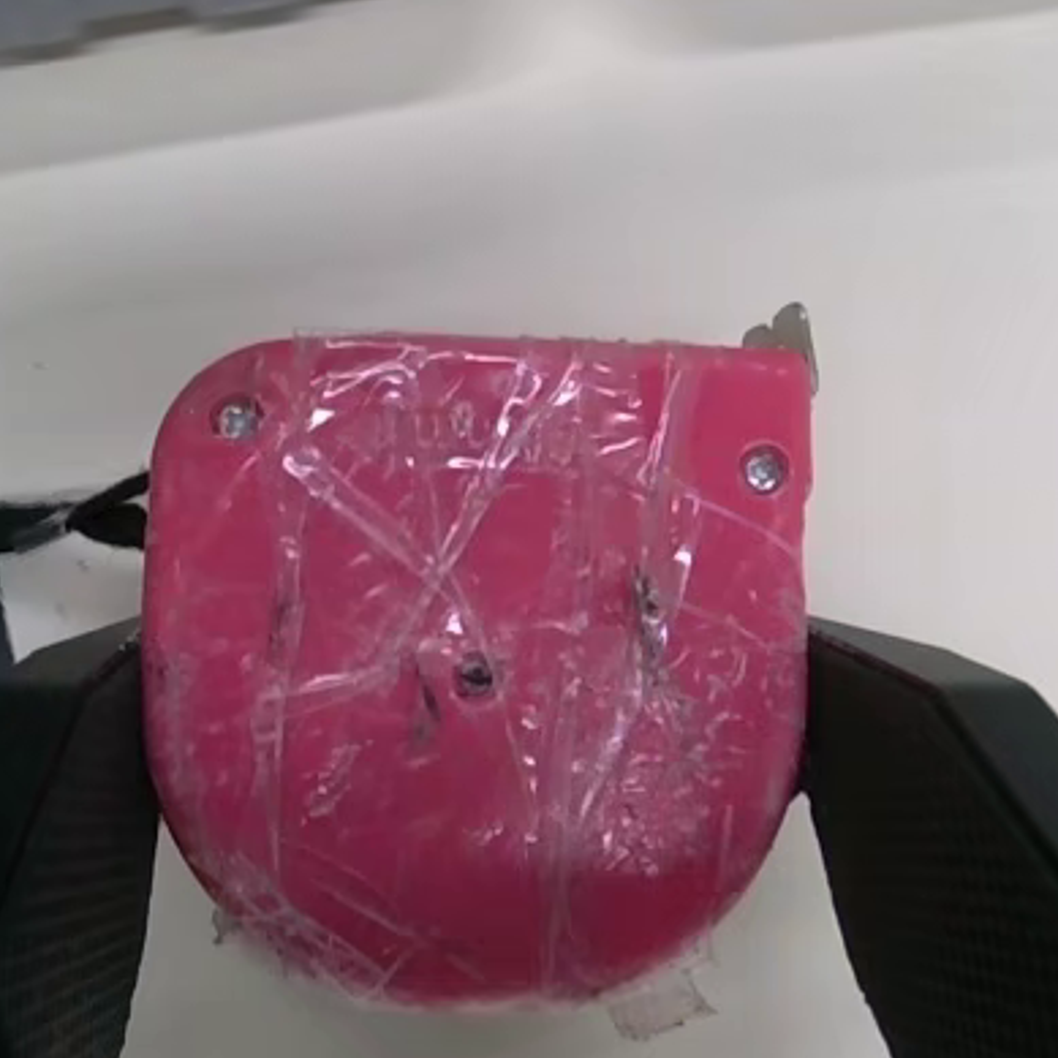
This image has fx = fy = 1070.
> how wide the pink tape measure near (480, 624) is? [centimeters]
That'd be about 5.4 centimeters.
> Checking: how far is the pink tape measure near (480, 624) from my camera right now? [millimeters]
Roughly 86 millimeters.
